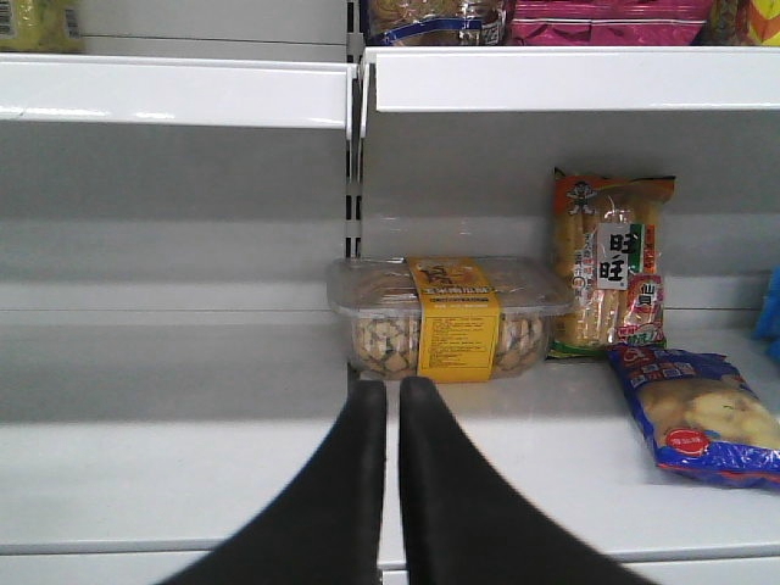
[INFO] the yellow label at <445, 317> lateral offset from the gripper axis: right: 2.1 inches
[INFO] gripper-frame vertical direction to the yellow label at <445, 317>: down
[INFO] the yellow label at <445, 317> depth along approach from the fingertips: 15.7 inches
